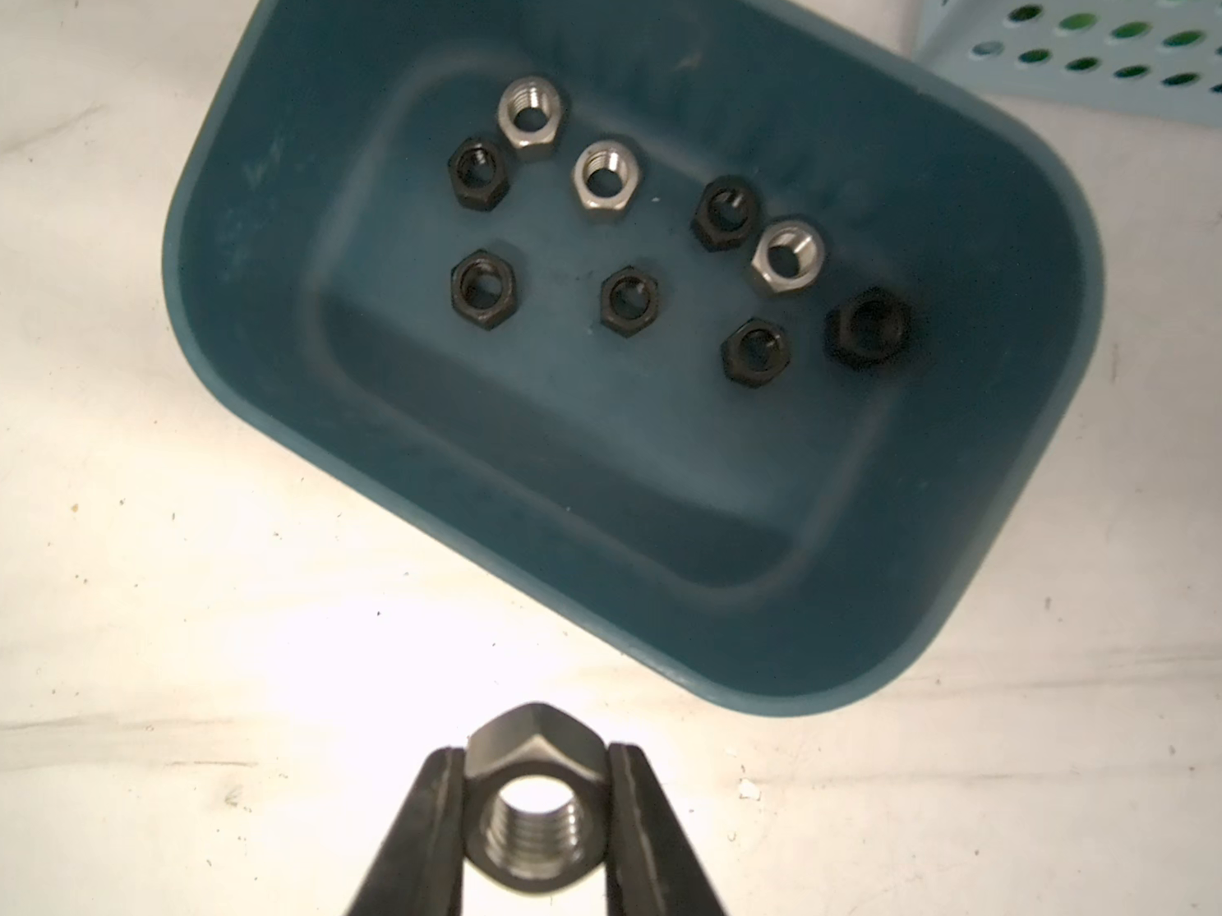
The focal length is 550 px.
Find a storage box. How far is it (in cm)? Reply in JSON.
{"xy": [578, 481], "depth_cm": 21.7}
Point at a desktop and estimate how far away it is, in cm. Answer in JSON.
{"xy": [24, 481], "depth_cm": 23.7}
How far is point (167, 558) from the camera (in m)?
0.232
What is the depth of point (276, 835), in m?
0.231
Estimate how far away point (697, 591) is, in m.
0.215
